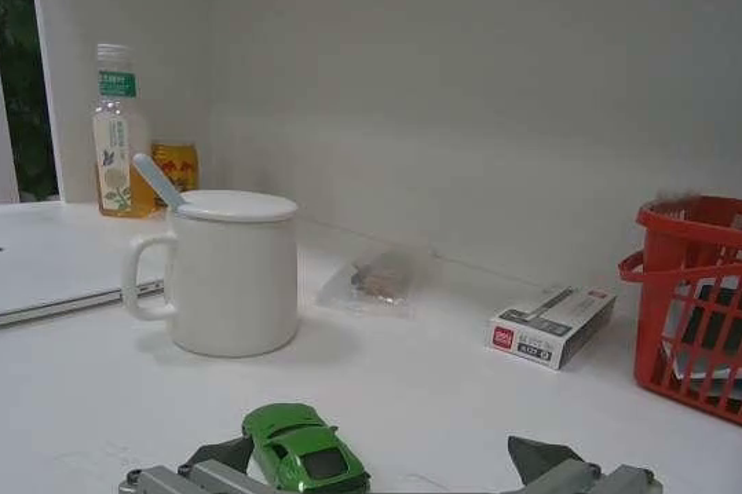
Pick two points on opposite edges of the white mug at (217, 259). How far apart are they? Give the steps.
True size ≈ 10.4 cm
Edges: (130, 251), (296, 267)
Size in the image = √((296 − 130)² + (267 − 251)²) = 167 px
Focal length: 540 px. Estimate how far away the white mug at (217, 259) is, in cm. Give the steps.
Distance = focal length × true size ÷ size in the image = 540 × 10.4 ÷ 167 = 33.6 cm
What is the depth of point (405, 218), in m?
0.66
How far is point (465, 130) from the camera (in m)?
0.58
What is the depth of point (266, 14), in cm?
73.7
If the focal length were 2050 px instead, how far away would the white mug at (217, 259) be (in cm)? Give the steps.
Distance = focal length × true size ÷ size in the image = 2050 × 10.4 ÷ 167 = 127.7 cm
